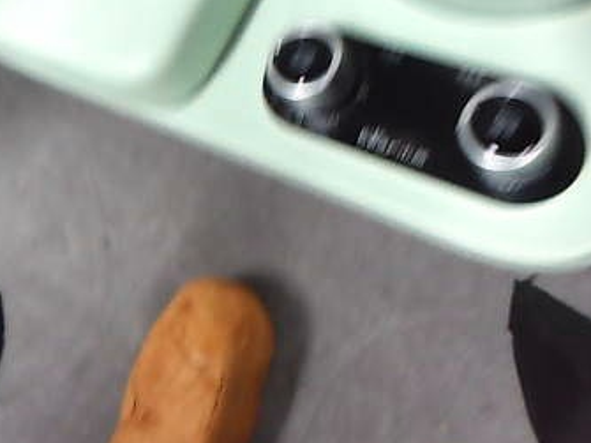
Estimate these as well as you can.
Q1. Which way should the knob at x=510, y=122 slide to get farther from the centre of the photo, left or right?
A1. right

Q2. The knob is not as close as the potato to which side edge of the photo, left or right?
A2. left

Q3. Does hugging the left side of the frame give more or less clearance from the potato than hugging the right side?
A3. less

Q4. Sorting by position in the frame with the highest in the image listed first, which of the potato or the knob comes first?
A4. the knob

